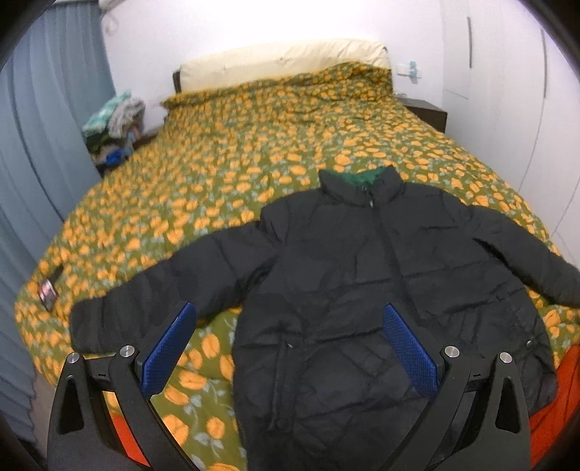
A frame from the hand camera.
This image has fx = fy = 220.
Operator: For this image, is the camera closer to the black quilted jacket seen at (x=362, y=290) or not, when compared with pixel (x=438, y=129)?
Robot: yes
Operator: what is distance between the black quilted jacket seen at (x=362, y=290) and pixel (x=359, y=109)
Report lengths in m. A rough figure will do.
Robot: Looks like 1.17 m.
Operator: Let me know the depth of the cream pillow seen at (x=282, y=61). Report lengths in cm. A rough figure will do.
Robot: The cream pillow seen at (x=282, y=61) sits about 121 cm away.
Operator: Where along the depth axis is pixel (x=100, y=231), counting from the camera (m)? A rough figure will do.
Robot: That's 0.57 m.
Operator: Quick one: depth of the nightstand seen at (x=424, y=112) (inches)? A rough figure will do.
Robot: It's 49 in away.
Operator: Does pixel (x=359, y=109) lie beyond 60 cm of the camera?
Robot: yes
